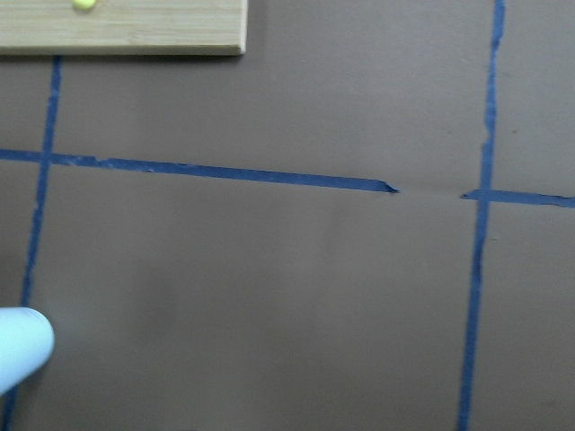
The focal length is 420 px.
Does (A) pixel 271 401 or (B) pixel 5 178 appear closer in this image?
(A) pixel 271 401

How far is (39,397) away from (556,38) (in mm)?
558

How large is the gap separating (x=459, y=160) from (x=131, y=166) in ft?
0.958

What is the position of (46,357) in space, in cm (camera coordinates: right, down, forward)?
(-21.2, 12.6, 36.2)

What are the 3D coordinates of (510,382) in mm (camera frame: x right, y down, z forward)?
(188, 142, 350)

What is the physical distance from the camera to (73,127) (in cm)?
38.2

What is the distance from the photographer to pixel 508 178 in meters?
0.360

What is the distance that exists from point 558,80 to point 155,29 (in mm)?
358

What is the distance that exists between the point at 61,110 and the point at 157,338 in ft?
0.746

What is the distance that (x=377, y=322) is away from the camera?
1.176 ft

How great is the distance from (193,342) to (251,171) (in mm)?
160

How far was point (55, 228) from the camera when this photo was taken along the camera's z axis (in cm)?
37.7

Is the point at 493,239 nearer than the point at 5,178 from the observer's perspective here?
Yes

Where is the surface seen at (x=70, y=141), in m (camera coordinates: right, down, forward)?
(-0.200, -0.067, 0.382)

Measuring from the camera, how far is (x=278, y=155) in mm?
371

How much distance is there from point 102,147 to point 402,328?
312 millimetres

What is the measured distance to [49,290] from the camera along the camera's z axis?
0.374 metres

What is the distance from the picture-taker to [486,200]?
14.17 inches

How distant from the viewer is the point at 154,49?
0.372m

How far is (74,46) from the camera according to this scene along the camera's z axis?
0.372 meters
